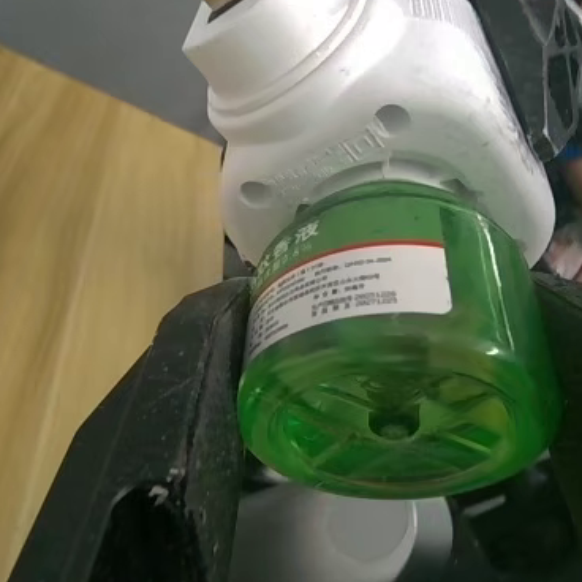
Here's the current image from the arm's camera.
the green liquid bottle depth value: 2.9 inches
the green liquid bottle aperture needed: 1.5 inches
